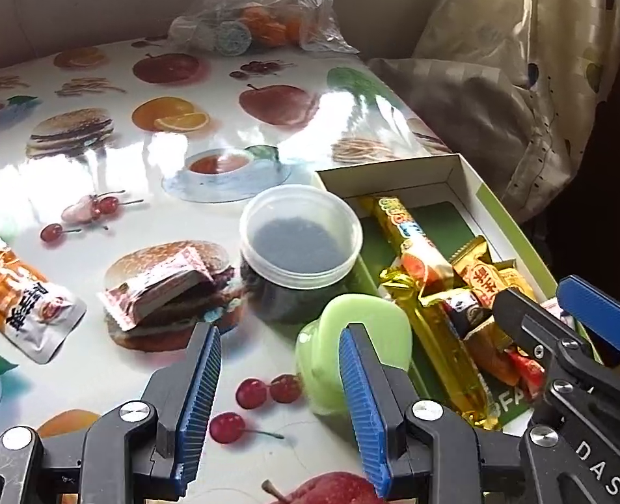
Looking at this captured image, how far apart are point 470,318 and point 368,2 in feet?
2.017

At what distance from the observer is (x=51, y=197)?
282 millimetres

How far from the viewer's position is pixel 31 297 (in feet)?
0.723

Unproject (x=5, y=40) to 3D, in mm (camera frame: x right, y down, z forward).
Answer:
(-440, -309, 397)

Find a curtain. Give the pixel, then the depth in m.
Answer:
(533, 12), 0.481 m

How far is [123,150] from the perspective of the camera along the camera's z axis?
0.330 metres

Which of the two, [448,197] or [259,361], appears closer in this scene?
[259,361]

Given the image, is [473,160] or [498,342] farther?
[473,160]

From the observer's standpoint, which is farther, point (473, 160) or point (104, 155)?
point (473, 160)

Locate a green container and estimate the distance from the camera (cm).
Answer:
[381,323], 19.3 cm

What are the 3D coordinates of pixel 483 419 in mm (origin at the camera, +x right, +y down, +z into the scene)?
(106, 101, 212)

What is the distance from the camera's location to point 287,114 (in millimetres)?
399

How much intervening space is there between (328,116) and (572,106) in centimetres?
46.0

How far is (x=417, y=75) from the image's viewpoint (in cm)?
63.9

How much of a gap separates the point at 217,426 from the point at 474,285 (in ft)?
0.647

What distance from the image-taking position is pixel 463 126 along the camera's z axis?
2.043 feet

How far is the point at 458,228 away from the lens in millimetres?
331

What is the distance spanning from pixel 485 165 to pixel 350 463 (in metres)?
0.571

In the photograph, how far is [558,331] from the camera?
13.3 centimetres

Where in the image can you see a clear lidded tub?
(302, 239)
